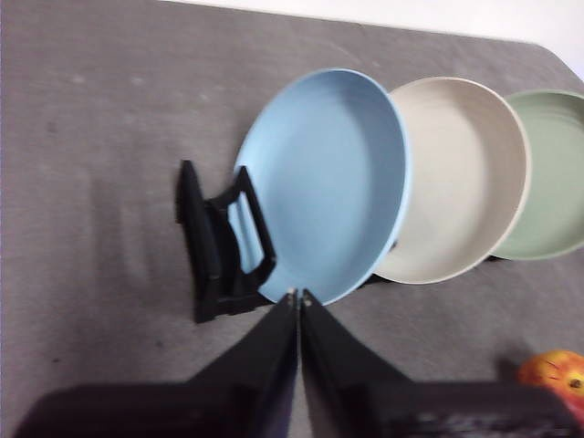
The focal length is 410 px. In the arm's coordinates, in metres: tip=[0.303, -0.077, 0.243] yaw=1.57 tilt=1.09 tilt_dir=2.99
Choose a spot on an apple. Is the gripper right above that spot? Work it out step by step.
Apple: at (556, 374)
Going straight down, the gripper lands: below the image
Offset right in the image: about 0.292 m
Offset up in the image: about 0.073 m
Image right, in the arm's axes = (cos(yaw), sin(yaw)) = (cos(1.57), sin(1.57)) = (0.001, 1.000)
Image up, in the arm's axes = (-sin(yaw), cos(yaw)) = (-1.000, 0.001)
Move = offset right * image right + offset up * image up = 0.292 * (0.001, 1.000) + 0.073 * (-1.000, 0.001) = (-0.073, 0.292) m
Goal = tip + move = (0.303, -0.077) + (-0.073, 0.292) = (0.230, 0.215) m
Length of the move = sqrt((-0.073)^2 + 0.292^2) = 0.301 m
Lined up (within 0.02 m)? 0.301 >= 0.02, so no
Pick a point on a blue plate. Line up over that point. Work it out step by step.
Blue plate: at (332, 179)
Going straight down, the gripper lands: below the image
Offset right in the image: about 0.065 m
Offset up in the image: about 0.200 m
Image right, in the arm's axes = (cos(yaw), sin(yaw)) = (cos(1.57), sin(1.57)) = (0.001, 1.000)
Image up, in the arm's axes = (-sin(yaw), cos(yaw)) = (-1.000, 0.001)
Move = offset right * image right + offset up * image up = 0.065 * (0.001, 1.000) + 0.200 * (-1.000, 0.001) = (-0.200, 0.065) m
Goal = tip + move = (0.303, -0.077) + (-0.200, 0.065) = (0.103, -0.012) m
Length of the move = sqrt((-0.200)^2 + 0.065^2) = 0.210 m
Already lined up (within 0.02 m)? 0.210 >= 0.02, so no
